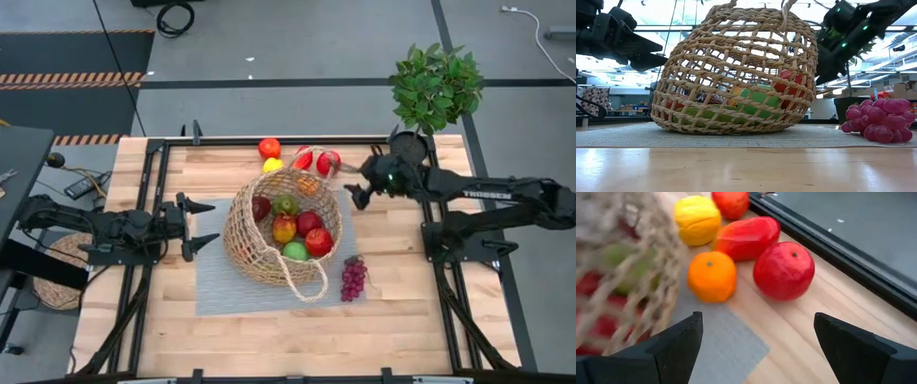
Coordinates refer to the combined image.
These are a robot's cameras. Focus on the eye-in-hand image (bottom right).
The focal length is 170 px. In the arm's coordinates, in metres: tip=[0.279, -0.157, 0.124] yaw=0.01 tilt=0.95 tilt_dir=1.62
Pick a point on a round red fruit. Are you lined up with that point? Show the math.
Round red fruit: pixel (783, 270)
Going straight down, the gripper lands at: (759, 361)
Gap right in the image ≈ 0.033 m
Gap up in the image ≈ 0.091 m
Image right, in the arm's axes = (cos(yaw), sin(yaw)) = (cos(0.01), sin(0.01)) = (1.000, 0.010)
Image up, in the arm's axes = (-sin(yaw), cos(yaw)) = (-0.010, 1.000)
Move = gap right · image right + gap up · image up = 0.033 · (1.000, 0.010) + 0.091 · (-0.010, 1.000) = (0.032, 0.091) m
New position = tip + move = (0.279, -0.157) + (0.032, 0.091) = (0.311, -0.066) m
Distance to move = √(0.032² + 0.091²) = 0.096 m
Lined up (within 0.02 m)? 0.096 ≥ 0.02, so no
